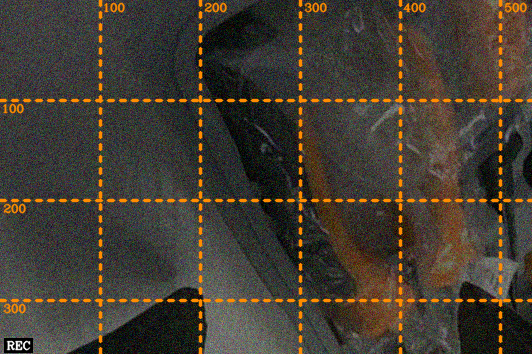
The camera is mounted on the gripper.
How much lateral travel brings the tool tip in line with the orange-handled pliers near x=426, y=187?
24 millimetres to the right
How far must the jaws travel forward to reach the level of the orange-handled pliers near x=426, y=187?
21 millimetres
